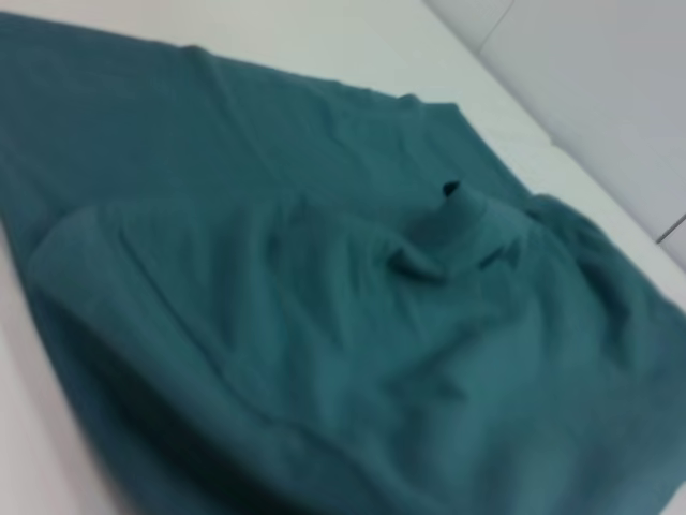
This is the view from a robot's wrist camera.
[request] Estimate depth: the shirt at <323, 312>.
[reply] It's 0.342 m away.
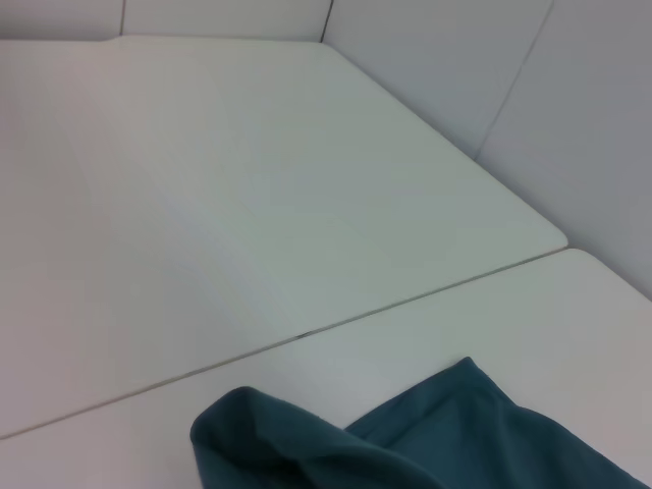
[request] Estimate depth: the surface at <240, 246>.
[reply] It's 0.626 m away.
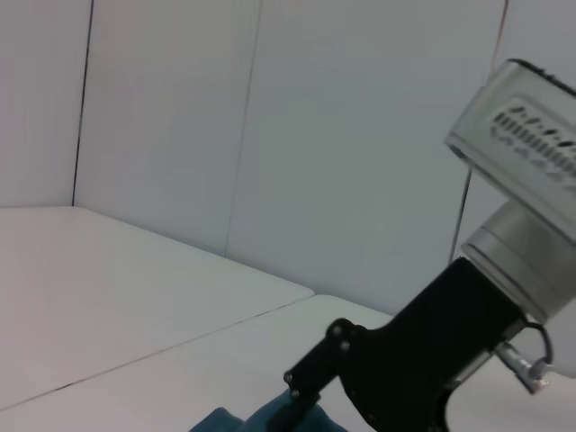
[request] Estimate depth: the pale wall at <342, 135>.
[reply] It's 0.854 m away.
